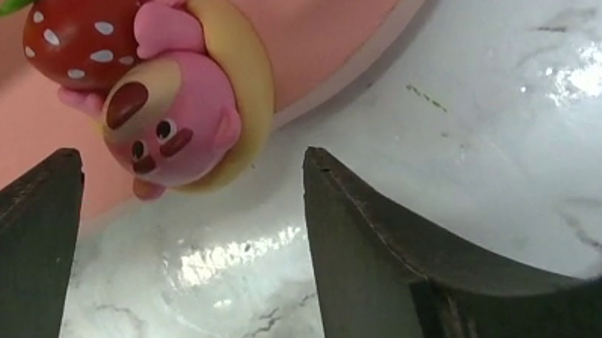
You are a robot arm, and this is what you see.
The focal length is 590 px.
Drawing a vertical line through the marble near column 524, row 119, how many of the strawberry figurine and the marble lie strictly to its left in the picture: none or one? One.
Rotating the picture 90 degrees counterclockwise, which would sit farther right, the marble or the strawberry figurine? The marble.
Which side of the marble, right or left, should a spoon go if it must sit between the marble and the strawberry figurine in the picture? Left.
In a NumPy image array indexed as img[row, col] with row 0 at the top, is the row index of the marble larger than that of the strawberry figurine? Yes.
